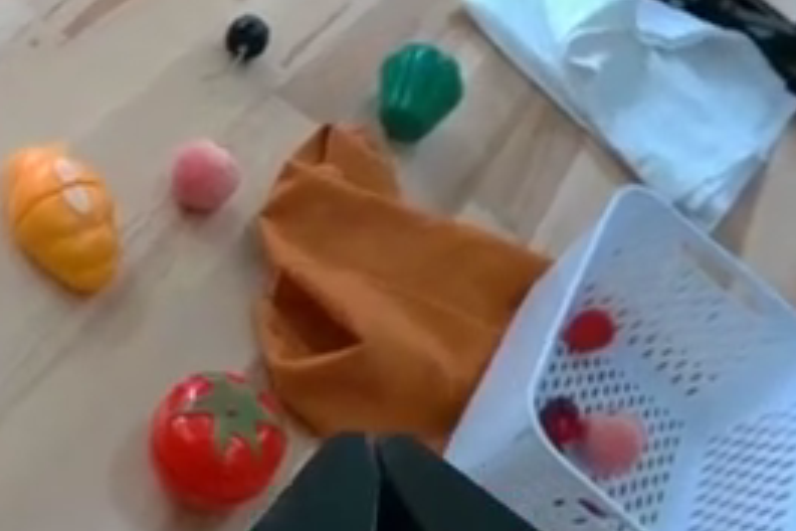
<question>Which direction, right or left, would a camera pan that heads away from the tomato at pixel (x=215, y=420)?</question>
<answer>right</answer>
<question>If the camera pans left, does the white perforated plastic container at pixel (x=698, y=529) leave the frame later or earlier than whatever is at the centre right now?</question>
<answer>earlier</answer>
